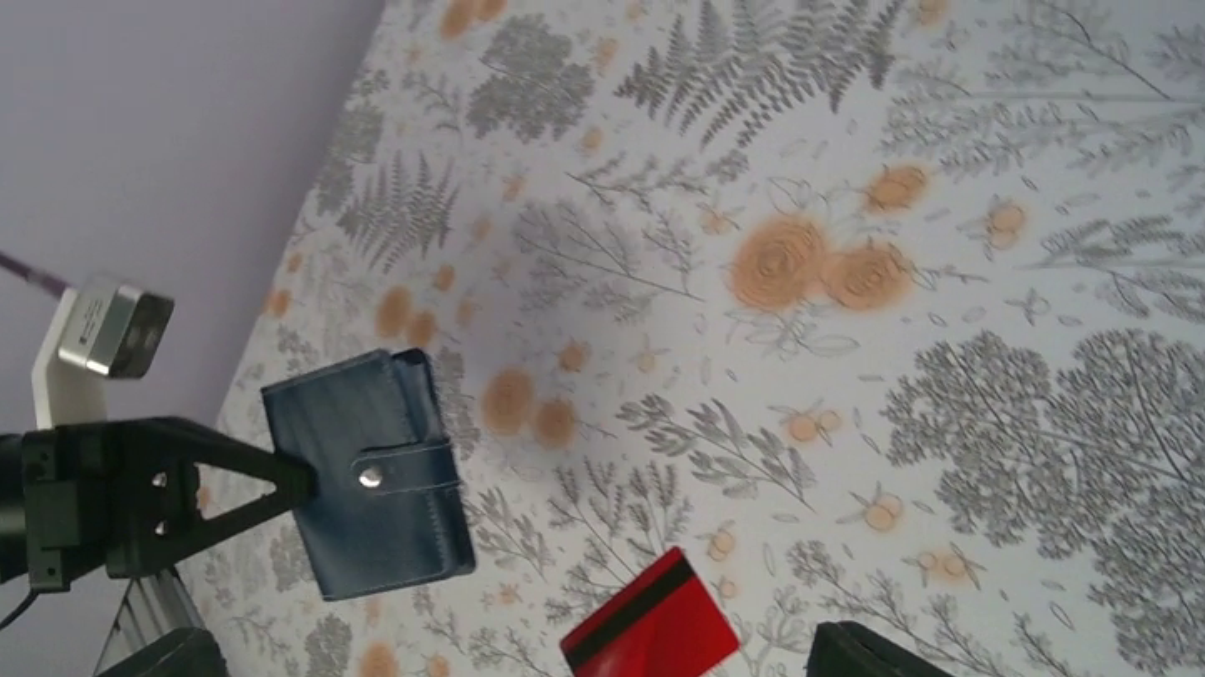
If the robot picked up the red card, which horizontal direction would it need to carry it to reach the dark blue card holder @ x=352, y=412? left
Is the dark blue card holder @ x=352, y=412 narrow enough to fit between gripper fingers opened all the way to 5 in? Yes
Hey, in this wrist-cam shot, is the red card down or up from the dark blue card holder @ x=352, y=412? down
